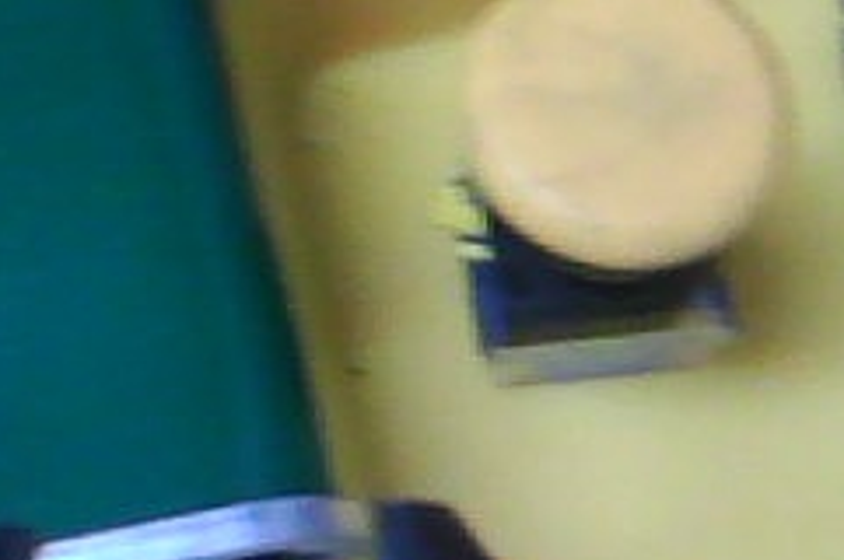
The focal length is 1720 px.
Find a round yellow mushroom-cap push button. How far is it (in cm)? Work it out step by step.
Position in the image: (628, 96)
Opposite edges: (471, 117), (782, 117)
Span in the image = 782 − 471 = 311 px
True span ≈ 3.5 cm
Depth = focal length × true span / span in the image = 1720 × 3.5 / 311 = 19.4 cm
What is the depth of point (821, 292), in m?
0.268
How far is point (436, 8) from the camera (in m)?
0.285
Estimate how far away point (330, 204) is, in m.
0.281
